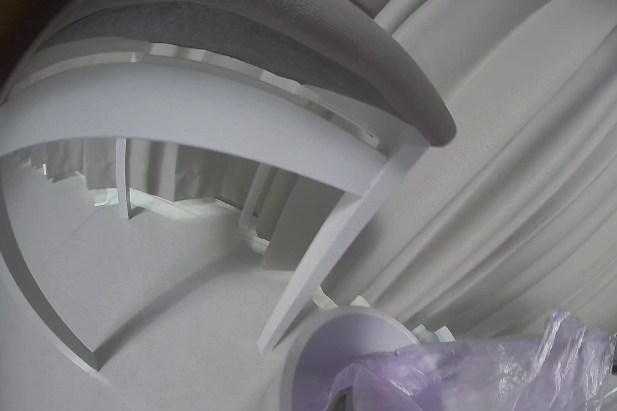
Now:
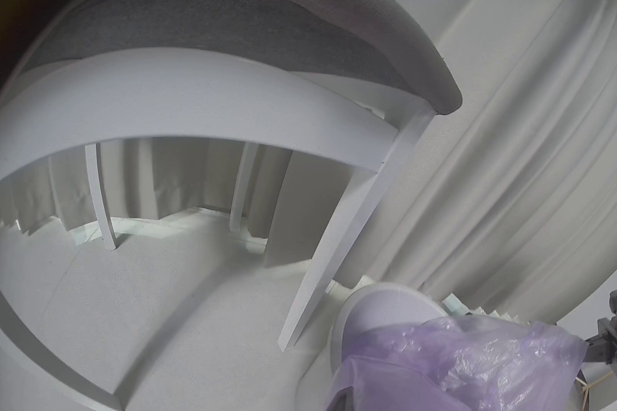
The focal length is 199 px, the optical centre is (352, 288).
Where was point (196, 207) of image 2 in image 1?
[212, 198]
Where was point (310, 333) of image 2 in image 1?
[289, 341]
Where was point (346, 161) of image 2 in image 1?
[329, 182]
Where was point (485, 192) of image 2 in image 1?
[490, 232]
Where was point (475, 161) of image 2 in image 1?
[484, 200]
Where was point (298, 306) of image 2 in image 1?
[279, 312]
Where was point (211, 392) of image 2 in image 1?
[182, 374]
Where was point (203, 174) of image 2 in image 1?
[224, 168]
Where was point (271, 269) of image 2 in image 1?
[269, 271]
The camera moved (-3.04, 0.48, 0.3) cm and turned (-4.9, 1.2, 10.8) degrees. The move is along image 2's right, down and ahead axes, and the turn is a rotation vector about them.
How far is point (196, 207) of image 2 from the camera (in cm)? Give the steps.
Match in image 1: (212, 198)
Lens distortion: too large to triangulate
Depth ~ 45.7 cm
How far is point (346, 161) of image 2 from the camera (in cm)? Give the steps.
Match in image 1: (329, 182)
Lens distortion: too large to triangulate
Depth ~ 12.3 cm
